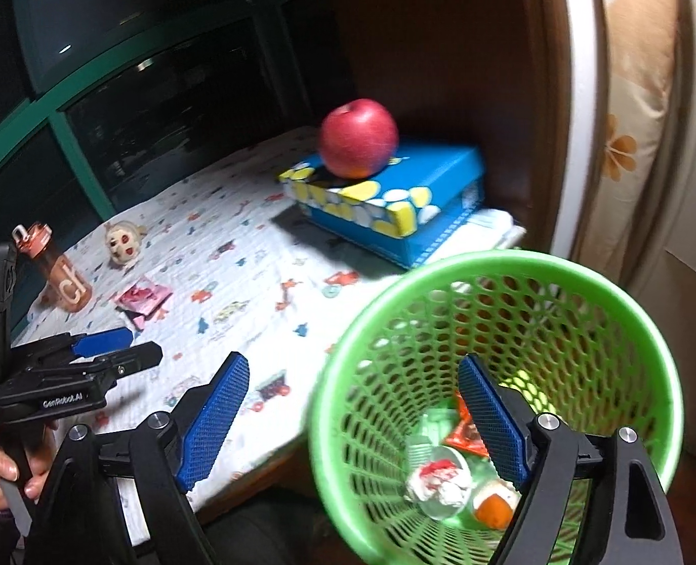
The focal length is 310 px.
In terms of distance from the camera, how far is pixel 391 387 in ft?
0.925

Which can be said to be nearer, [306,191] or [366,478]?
[366,478]

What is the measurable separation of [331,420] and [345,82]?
2.354ft

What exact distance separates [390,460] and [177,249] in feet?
1.656

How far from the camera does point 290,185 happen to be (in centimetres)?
40.0

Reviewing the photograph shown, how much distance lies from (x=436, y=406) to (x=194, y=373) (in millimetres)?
304

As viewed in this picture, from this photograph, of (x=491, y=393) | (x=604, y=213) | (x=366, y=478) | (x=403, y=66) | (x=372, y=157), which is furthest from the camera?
(x=604, y=213)

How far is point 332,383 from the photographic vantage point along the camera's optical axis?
0.672 feet

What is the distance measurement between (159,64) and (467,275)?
2.811ft

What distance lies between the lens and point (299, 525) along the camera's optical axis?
14.00 inches

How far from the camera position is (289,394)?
26.3 centimetres

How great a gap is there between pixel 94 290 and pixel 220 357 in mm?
479

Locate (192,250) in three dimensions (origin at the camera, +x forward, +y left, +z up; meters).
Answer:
(0.509, 0.280, 0.056)

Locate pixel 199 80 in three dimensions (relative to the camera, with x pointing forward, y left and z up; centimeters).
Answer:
(63.4, 40.1, 53.4)

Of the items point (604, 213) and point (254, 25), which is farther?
point (254, 25)

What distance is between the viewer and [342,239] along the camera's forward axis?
40.7 centimetres

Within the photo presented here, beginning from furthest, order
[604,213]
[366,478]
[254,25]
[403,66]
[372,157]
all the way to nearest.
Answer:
[254,25] → [604,213] → [403,66] → [372,157] → [366,478]

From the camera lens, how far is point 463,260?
0.821 ft

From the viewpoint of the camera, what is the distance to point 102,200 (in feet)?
2.014

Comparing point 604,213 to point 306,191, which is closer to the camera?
point 306,191

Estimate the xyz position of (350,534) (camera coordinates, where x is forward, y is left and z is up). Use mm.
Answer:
(131, 0, -139)

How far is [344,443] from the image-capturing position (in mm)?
190

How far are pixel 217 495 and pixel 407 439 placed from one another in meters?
0.233
